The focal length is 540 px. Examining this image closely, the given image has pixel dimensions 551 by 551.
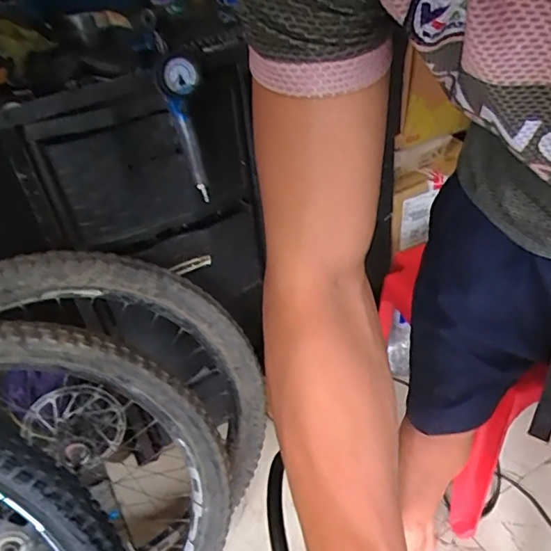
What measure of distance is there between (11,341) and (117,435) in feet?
1.152

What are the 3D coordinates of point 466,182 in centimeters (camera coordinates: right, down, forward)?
(21.0, -10.2, 59.5)

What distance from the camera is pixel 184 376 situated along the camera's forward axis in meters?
1.173

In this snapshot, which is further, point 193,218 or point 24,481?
point 193,218

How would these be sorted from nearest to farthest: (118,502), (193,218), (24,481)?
(24,481) → (193,218) → (118,502)

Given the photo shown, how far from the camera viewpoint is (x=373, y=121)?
1.000ft

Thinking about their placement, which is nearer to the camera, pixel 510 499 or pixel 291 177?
pixel 291 177

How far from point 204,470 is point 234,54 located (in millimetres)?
676

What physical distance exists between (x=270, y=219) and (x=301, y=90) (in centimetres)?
8.7

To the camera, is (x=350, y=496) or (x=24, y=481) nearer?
(x=350, y=496)

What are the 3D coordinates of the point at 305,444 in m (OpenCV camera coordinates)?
(0.018, 0.100, 0.320)

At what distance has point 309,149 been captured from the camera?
30.5cm

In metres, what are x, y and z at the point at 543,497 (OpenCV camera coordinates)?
(0.559, 0.462, 1.127)

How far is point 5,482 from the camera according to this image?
2.166 feet

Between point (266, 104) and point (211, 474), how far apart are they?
0.733m

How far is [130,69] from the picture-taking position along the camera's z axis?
2.576 ft

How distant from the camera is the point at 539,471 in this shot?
1.159 meters

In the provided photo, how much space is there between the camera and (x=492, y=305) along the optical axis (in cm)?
61.3

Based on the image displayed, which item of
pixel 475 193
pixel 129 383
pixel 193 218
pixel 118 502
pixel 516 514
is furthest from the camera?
pixel 118 502

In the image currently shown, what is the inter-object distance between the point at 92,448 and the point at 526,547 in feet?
2.764

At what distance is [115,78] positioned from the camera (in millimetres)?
775

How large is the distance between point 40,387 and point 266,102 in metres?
0.976

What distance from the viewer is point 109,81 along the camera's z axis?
786 mm
